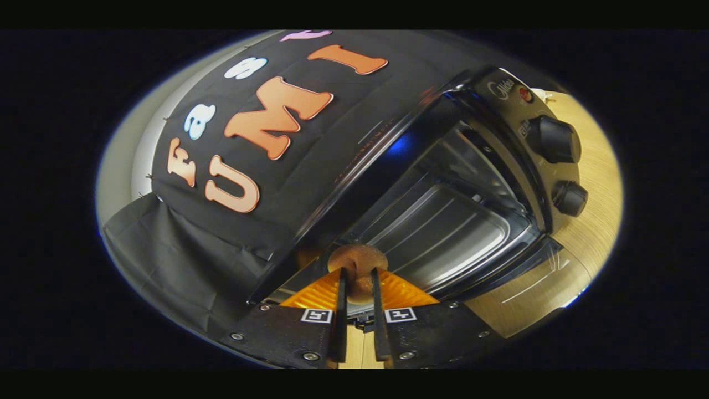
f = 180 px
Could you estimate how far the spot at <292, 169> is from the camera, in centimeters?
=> Maybe 53.6 centimeters.
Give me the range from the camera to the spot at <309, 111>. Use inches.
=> Roughly 17.6 inches.
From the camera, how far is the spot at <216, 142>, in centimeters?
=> Estimated at 44.3 centimeters.
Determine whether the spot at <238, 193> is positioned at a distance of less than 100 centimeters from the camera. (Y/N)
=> Y.
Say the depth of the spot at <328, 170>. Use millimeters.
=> That's 548 millimeters.
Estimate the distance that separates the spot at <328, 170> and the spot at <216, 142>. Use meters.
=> Approximately 0.450 meters.
